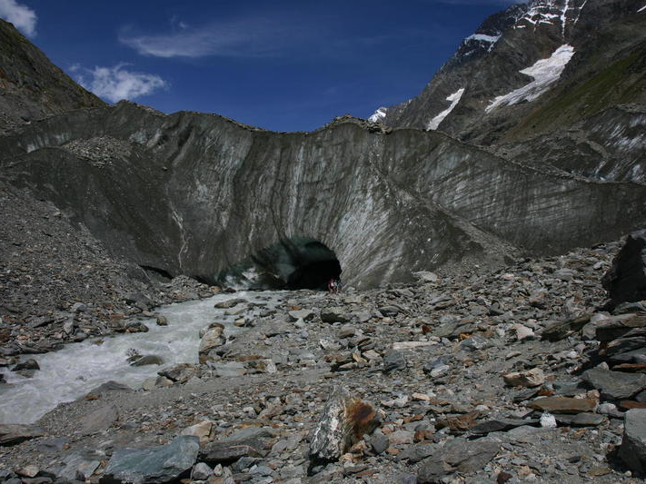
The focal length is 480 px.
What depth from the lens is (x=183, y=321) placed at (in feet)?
66.6

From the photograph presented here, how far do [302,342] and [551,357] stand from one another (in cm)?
830

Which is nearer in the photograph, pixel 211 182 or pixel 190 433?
pixel 190 433

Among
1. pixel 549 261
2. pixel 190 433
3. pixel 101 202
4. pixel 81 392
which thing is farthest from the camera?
pixel 101 202

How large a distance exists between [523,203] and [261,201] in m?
15.5

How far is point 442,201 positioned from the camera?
82.1 feet

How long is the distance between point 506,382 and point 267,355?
8.05m

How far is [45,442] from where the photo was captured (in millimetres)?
9726

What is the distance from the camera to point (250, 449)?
7334 millimetres

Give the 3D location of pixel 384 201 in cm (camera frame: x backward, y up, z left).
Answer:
(-2594, 220, -330)

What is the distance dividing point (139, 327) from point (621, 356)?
16.4 m

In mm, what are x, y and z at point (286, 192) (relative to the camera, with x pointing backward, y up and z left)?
(-30039, 3072, 2285)

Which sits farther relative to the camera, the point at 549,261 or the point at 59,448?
the point at 549,261

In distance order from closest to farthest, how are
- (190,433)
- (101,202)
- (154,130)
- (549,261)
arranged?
(190,433), (549,261), (101,202), (154,130)

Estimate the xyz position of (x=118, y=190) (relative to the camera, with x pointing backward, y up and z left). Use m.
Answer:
(-29.88, 3.26, 12.86)

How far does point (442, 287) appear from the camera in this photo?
18.8 m

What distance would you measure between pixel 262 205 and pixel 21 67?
41.7 meters

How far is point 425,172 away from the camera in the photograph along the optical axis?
2608 cm

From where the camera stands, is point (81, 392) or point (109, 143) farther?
point (109, 143)

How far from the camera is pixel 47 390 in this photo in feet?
43.1

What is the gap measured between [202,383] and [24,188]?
21.1 metres

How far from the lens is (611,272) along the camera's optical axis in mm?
11646

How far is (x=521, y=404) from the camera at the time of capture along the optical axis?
6.78 m
